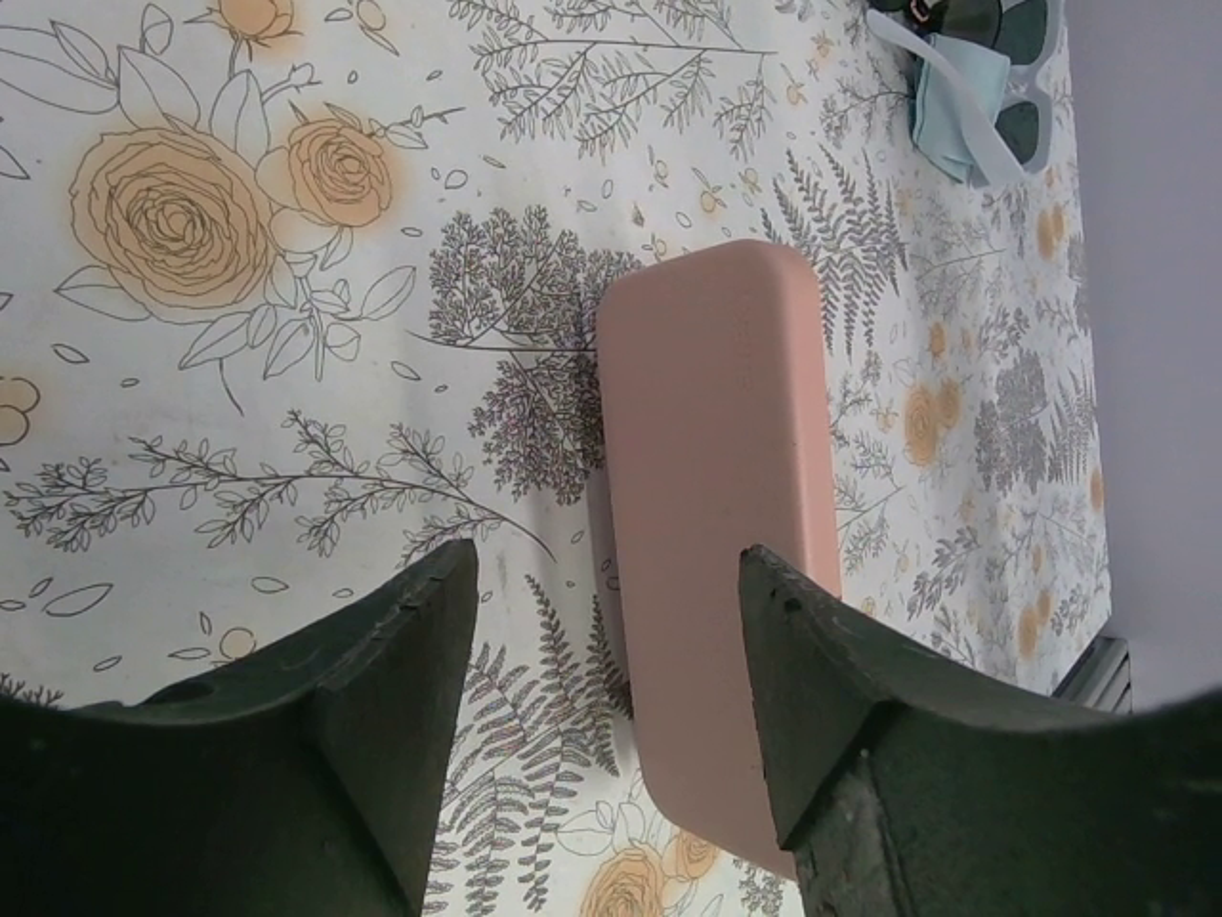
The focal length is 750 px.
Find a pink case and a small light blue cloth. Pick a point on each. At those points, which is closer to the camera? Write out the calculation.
Pink case: at (711, 339), depth ≈ 18.5 cm
Small light blue cloth: at (982, 67), depth ≈ 40.3 cm
Compare the depths: 18.5 < 40.3
Closer: pink case
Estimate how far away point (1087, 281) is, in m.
0.66
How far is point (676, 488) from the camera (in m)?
0.20
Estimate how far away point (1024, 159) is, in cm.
44.1
